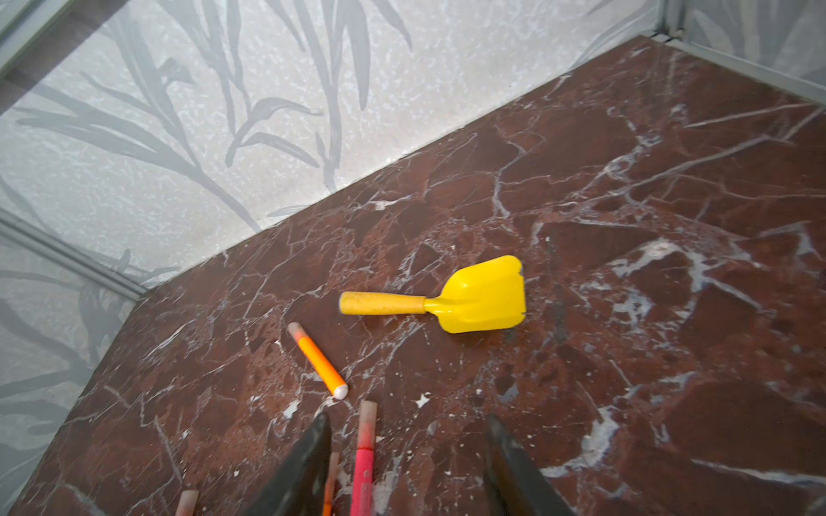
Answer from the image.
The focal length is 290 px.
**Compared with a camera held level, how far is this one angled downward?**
44°.

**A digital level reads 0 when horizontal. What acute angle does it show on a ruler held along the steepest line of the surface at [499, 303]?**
14°.

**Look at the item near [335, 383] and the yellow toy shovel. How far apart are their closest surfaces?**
4.9 centimeters.

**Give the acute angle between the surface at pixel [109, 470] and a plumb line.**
90°.

